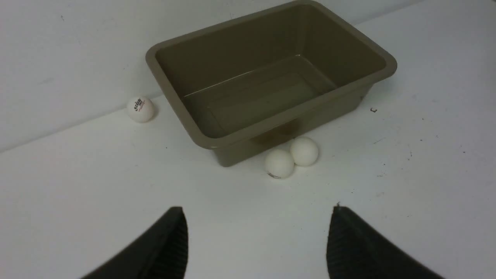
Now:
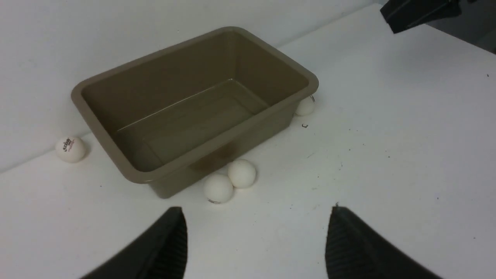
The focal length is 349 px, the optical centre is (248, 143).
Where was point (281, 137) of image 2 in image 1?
[347, 120]
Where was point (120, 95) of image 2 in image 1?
[191, 61]
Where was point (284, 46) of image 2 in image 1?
[357, 25]
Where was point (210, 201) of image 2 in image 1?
[270, 175]
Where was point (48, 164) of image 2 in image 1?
[119, 122]
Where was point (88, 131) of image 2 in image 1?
[159, 94]
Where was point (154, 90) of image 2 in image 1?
[222, 59]
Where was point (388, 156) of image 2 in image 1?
[463, 152]
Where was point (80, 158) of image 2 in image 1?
[149, 119]
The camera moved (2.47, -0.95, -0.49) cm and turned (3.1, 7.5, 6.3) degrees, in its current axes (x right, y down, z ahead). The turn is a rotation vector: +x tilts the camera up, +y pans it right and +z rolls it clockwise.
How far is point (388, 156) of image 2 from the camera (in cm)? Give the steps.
In image 1: (463, 152)
Lens distortion: small
Corrected for the turn = (463, 152) rotated by (-3.1, -7.5, -6.3) degrees = (405, 150)
Parallax in x = 405 - 388 = 17 px
Pixels from centre = 405 - 248 = 157 px
Depth = (focal length * move right - pixels from centre * move ahead) / parallax = (349 * 2.47 - 157 * (-0.49)) / 17 = (862.03 - (-76.93)) / 17 = 938.96 / 17 = 55.2 cm
